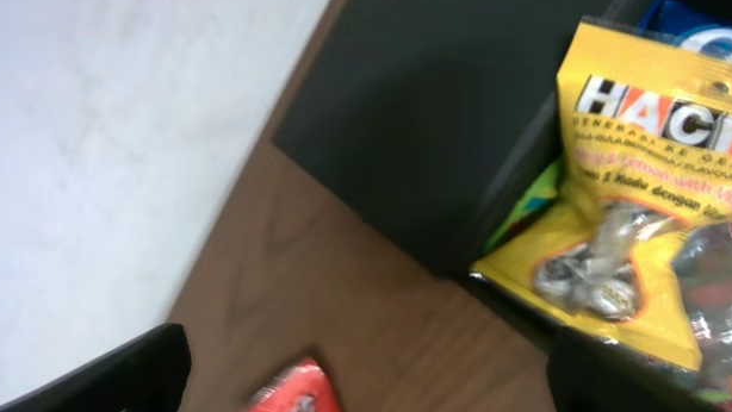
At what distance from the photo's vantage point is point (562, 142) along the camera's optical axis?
20.1 cm

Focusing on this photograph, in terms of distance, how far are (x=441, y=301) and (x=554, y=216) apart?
113 mm

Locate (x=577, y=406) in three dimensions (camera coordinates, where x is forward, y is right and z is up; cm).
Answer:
(8.3, 4.6, -4.4)

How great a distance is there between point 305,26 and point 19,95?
0.264 m

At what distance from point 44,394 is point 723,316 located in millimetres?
261

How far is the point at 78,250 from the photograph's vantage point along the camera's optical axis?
1.292 feet

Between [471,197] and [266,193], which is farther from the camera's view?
[266,193]

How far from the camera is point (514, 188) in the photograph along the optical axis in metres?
0.208

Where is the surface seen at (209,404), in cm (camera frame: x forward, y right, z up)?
(40.8, -16.7, -21.2)

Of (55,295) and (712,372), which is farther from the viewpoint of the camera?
(55,295)

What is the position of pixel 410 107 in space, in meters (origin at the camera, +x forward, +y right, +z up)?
(0.241, 0.028, 0.061)

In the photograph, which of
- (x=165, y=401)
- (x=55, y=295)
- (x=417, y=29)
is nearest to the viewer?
(x=165, y=401)

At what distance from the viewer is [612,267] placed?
0.187m

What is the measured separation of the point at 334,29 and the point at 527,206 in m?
0.190

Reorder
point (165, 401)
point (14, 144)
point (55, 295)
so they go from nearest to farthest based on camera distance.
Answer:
1. point (165, 401)
2. point (14, 144)
3. point (55, 295)

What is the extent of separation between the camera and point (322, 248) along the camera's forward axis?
1.186 ft

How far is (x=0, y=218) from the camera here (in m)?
0.340

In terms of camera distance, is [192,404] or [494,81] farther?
[192,404]

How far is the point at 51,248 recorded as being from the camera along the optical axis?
14.85 inches

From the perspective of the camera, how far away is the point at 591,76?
0.184 metres

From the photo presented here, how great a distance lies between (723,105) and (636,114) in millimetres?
29

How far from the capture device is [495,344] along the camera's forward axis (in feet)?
0.873

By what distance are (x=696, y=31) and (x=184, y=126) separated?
412 mm
